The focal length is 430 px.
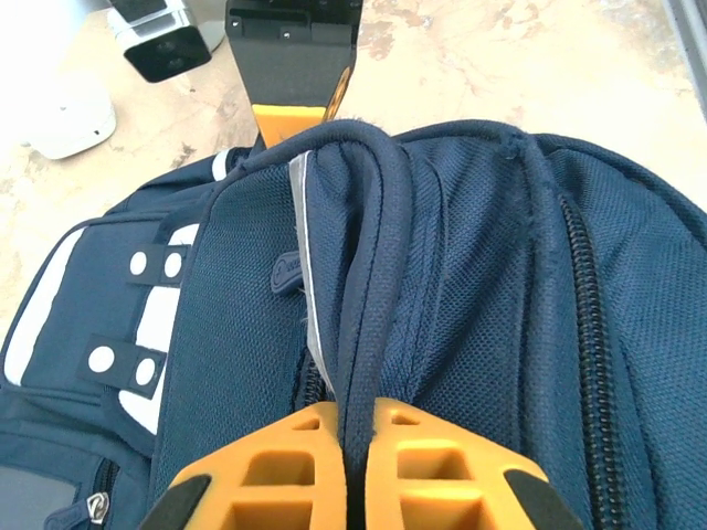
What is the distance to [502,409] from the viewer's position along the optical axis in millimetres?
95

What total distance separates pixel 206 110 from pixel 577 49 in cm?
35.5

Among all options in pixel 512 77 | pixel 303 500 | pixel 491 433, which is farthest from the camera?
pixel 512 77

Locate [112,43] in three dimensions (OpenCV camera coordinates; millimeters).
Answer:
(-322, -300, 581)

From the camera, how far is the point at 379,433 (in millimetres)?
75

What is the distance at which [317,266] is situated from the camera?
3.96 inches

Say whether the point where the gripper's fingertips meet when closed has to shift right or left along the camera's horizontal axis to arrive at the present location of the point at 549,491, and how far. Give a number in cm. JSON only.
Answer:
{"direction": "right", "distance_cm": 2.5}

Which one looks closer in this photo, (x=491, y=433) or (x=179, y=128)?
(x=491, y=433)

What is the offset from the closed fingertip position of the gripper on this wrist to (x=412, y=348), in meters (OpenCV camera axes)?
(0.013, -0.014, 0.012)

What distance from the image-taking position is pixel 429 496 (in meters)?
0.058

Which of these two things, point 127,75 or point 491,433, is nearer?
point 491,433

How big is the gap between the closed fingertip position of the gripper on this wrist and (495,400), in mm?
31

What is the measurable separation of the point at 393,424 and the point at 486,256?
0.057 metres

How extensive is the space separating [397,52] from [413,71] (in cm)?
3.4

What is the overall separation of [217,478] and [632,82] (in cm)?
38.8

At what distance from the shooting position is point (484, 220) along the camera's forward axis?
4.75 inches

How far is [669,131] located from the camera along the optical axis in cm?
29.5

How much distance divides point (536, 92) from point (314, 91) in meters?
0.227

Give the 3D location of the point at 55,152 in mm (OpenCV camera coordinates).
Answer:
(-325, -124, 475)

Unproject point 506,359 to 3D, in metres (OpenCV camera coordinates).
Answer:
(0.036, 0.022, 0.099)

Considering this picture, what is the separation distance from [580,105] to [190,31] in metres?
0.279

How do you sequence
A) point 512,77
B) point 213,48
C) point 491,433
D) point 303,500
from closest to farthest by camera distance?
point 303,500
point 491,433
point 512,77
point 213,48

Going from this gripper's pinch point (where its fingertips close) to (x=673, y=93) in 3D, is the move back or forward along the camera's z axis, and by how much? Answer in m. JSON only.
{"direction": "forward", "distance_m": 0.216}

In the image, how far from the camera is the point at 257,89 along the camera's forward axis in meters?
0.201

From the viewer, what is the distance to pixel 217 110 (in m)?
0.451

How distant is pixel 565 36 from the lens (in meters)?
0.362
